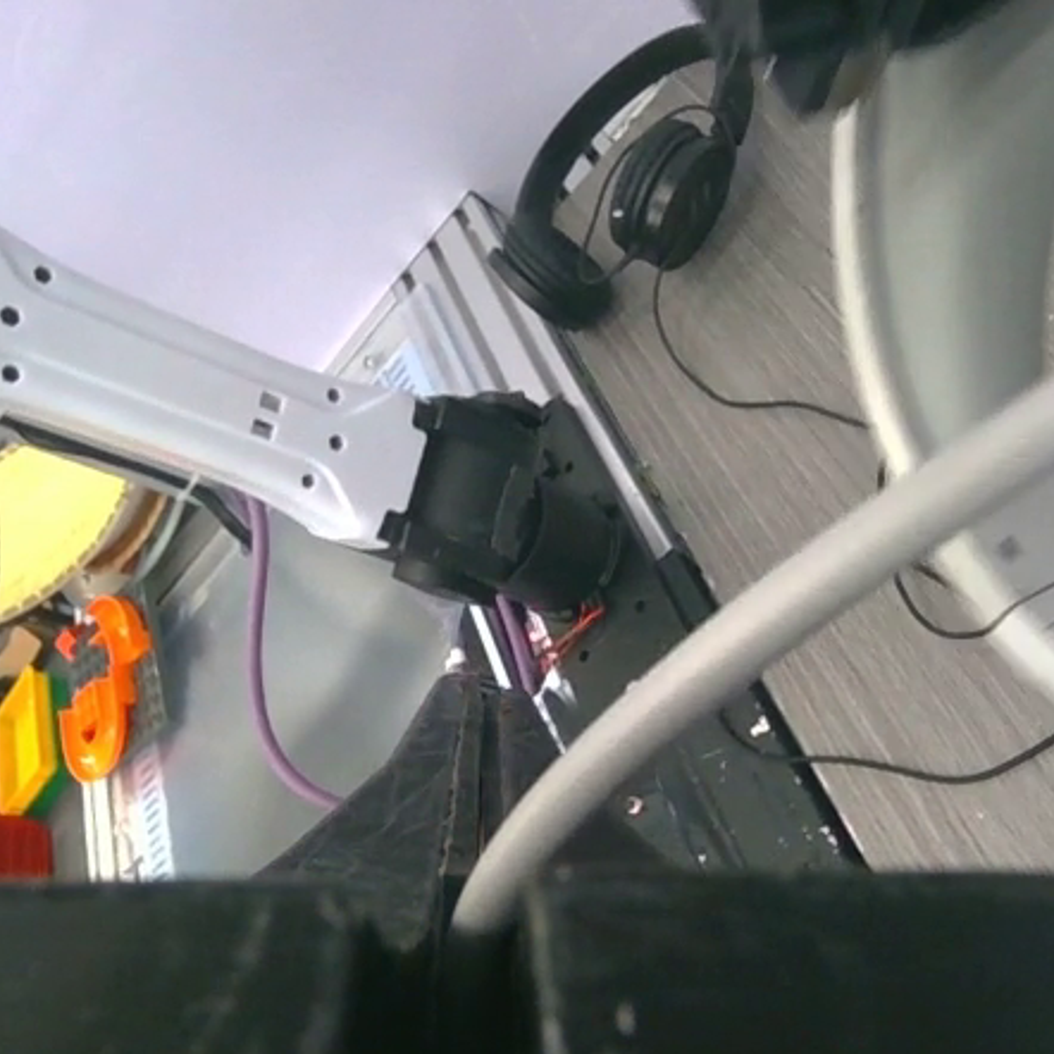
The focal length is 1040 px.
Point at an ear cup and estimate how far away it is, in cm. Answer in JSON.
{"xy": [554, 275], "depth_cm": 55.3}
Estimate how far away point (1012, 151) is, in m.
0.158
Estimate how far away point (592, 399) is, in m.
0.578
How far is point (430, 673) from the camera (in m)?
0.611
